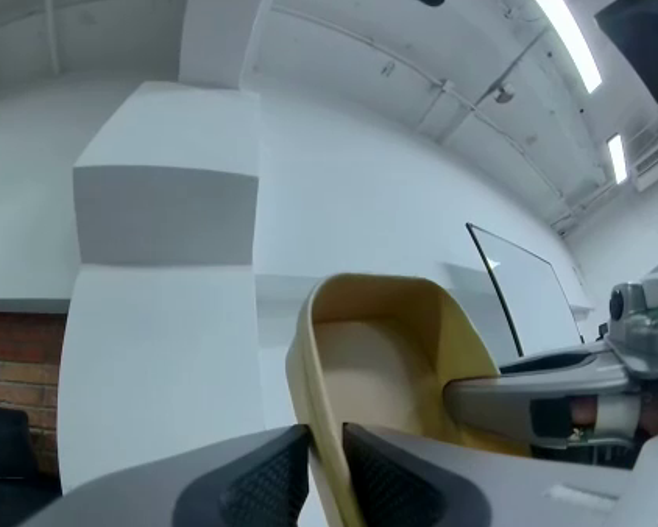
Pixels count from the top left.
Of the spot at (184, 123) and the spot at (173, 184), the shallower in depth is the spot at (173, 184).
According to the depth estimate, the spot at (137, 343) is 0.35 meters from the camera.
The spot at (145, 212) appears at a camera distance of 0.41 meters.
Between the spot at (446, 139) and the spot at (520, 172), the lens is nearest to the spot at (446, 139).
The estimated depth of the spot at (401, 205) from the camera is 1.03 meters.
